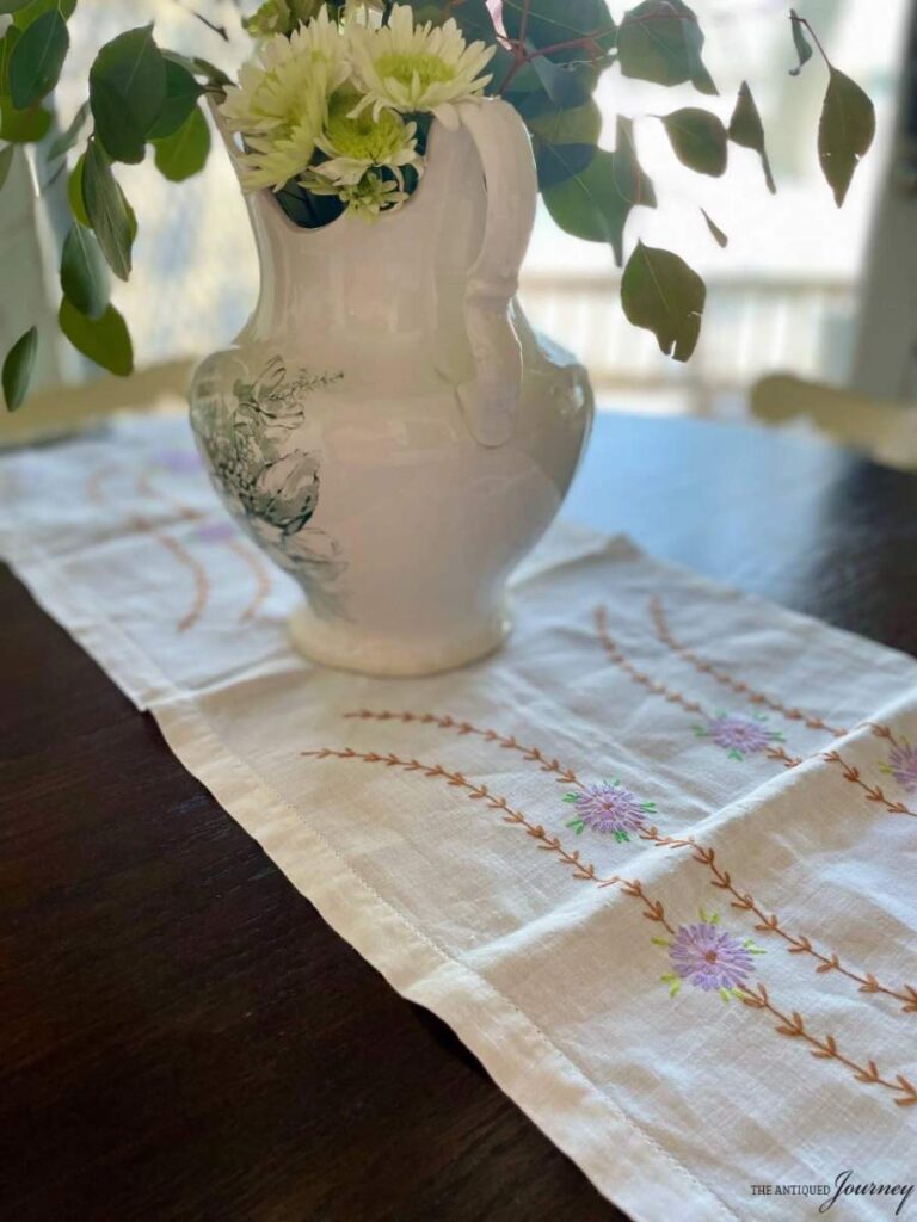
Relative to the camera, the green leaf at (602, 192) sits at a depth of 0.82 m.
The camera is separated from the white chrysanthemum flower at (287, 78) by 0.75 m.
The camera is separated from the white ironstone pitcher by 0.81 m.
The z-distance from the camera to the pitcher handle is 0.77 m.
